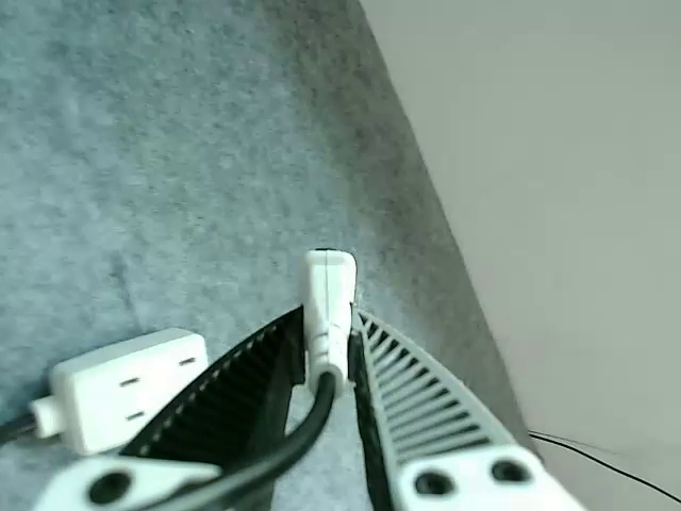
Input: Report the point-to-point distance between the spot at pixel (36, 170) and the wall @ (553, 160). Use millimeters. A rough figure will do. Return JSON.
Output: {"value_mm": 300}
Input: Tell me whether the spot at pixel (136, 113) is closer to the camera than the wall @ (553, 160). Return JSON.
Output: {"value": true}
Input: Which has the larger depth value, the spot at pixel (195, 289) or the white outlet socket @ (125, 390)? Return JSON.
Output: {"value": "spot at pixel (195, 289)"}
Input: Give me the range from the camera to the spot at pixel (22, 84). Use millimeters. A rough figure will do. Return JSON.
Output: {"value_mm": 153}
Input: From where the camera is, is the spot at pixel (400, 329) the more distant one compared to the spot at pixel (36, 170)? Return JSON.
Output: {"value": true}
Input: I want to know how far the spot at pixel (480, 346) is from the white outlet socket @ (125, 390). Use millimeters. A rough figure will do. Return JSON.
Output: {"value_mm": 383}
Input: If I drew a straight line from the spot at pixel (400, 329) to the spot at pixel (429, 372), how long would it be? Use millimeters. A rough figure will do. Return JSON.
Output: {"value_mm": 252}
